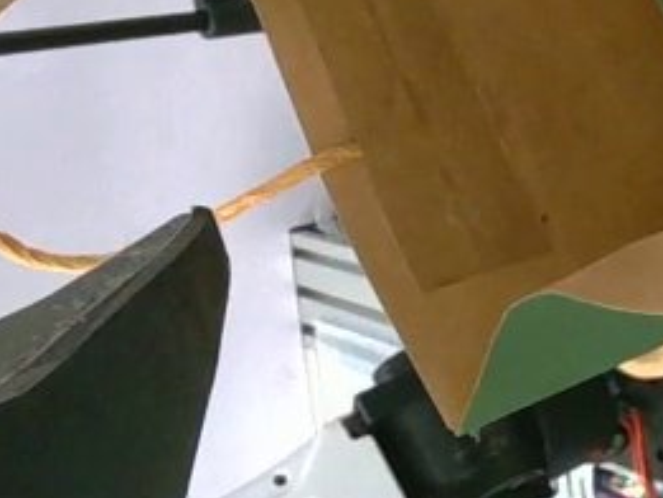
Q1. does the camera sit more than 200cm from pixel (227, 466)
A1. no

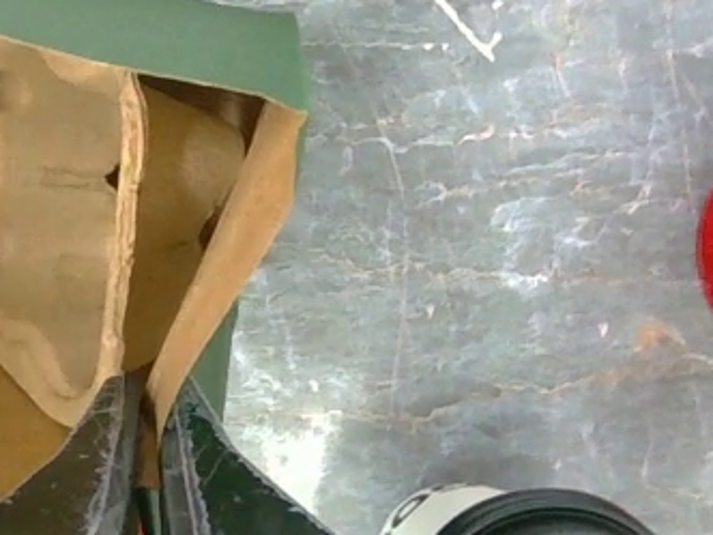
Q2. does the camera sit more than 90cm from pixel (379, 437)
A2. no

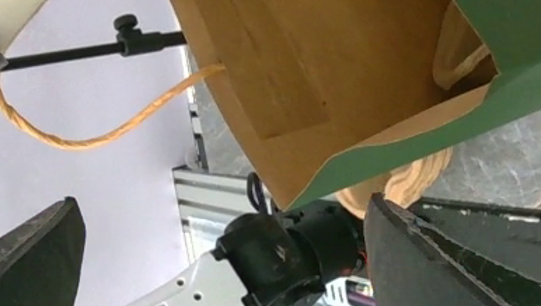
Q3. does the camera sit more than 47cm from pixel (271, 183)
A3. no

